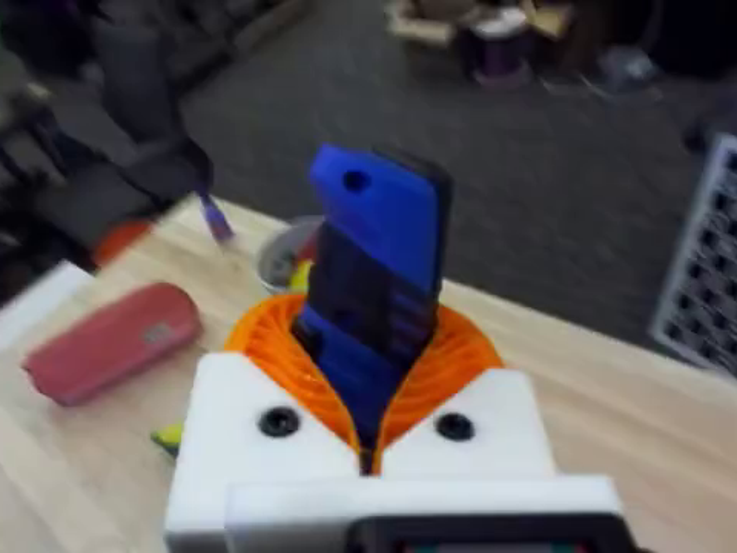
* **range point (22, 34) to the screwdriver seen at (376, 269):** 423 cm
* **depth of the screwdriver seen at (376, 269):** 15 cm
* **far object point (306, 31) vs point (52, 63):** point (306, 31)
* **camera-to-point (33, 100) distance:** 182 cm
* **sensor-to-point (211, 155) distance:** 313 cm
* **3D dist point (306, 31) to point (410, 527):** 460 cm
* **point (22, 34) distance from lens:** 345 cm
